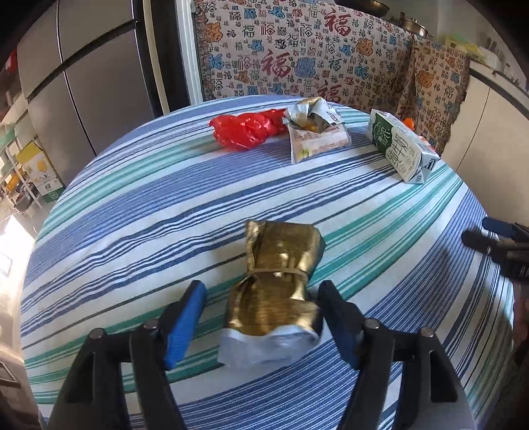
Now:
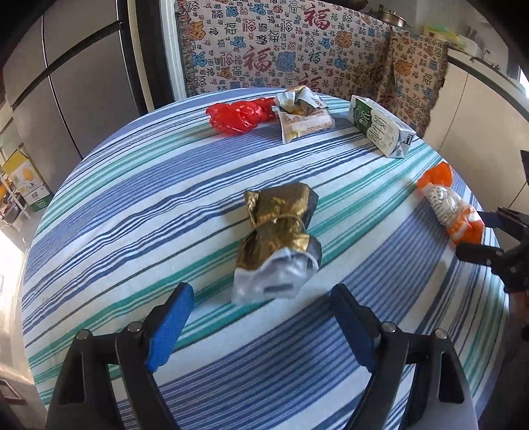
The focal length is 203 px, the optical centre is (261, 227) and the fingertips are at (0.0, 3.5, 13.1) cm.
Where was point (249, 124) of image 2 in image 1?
[255, 139]
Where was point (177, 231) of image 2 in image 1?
[165, 263]
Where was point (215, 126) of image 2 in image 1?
[218, 140]
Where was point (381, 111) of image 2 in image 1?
[402, 129]
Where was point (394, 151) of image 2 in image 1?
[415, 176]
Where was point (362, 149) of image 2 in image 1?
[379, 172]
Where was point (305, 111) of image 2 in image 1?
[320, 126]
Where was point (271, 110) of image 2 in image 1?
[281, 123]
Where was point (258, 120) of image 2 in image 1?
[266, 135]
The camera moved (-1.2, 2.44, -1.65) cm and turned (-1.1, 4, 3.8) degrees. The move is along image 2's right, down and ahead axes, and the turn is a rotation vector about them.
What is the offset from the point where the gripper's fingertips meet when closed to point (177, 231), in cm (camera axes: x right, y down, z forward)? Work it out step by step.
Same point in image 1: (165, 263)
Lens distortion: too large to triangulate
Depth by eye ≈ 14.4 cm
Right of the camera ≈ -6.3 cm
Down from the camera ≈ 0.3 cm
Offset = (right, down, depth) − fingertips = (-6.3, 0.3, 14.4) − (0.0, 3.5, 13.1) = (-6.3, -3.2, 1.3) cm
Between the fingers? no
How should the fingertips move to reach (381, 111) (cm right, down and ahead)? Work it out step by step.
Same point in image 1: (402, 129)
Lens distortion: too large to triangulate
Depth by eye ≈ 20.8 cm
Right of the camera ≈ 16.4 cm
Down from the camera ≈ -15.9 cm
Offset = (right, down, depth) − fingertips = (16.4, -15.9, 20.8) − (0.0, 3.5, 13.1) = (16.4, -19.4, 7.7) cm
Between the fingers? no
